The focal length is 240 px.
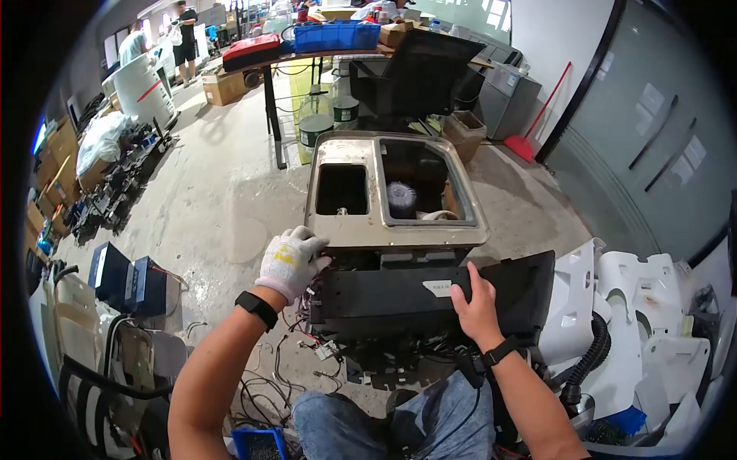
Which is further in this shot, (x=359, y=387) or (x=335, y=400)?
(x=359, y=387)

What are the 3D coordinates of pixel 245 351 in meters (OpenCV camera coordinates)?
(-0.181, 0.141, 0.243)

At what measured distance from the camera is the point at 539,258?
2.636 feet

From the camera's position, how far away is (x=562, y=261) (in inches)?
29.31

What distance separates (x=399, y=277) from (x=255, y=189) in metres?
1.176

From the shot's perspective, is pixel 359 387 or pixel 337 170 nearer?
pixel 359 387

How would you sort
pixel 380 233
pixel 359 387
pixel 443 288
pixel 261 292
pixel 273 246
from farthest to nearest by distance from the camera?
1. pixel 359 387
2. pixel 380 233
3. pixel 443 288
4. pixel 273 246
5. pixel 261 292

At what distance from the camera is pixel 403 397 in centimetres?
75.7

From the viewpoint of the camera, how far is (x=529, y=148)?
1830mm

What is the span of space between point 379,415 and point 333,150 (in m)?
0.911

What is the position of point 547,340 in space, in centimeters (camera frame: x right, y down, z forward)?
(52.8, 31.9, 59.1)

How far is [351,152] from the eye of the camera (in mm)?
558

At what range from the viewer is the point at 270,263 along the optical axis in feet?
1.017

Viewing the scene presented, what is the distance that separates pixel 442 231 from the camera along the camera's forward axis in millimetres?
474

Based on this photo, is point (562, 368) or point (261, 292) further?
point (562, 368)

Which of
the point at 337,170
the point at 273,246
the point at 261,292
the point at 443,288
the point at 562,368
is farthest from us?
the point at 337,170

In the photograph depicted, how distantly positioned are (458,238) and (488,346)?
22.0cm

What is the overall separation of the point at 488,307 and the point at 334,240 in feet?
0.965

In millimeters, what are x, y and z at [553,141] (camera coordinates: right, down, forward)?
(1594, -960, 1691)

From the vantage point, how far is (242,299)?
0.267 m

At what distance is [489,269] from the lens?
1.022 meters

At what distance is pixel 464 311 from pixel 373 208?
0.264m

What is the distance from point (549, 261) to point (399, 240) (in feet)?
2.250
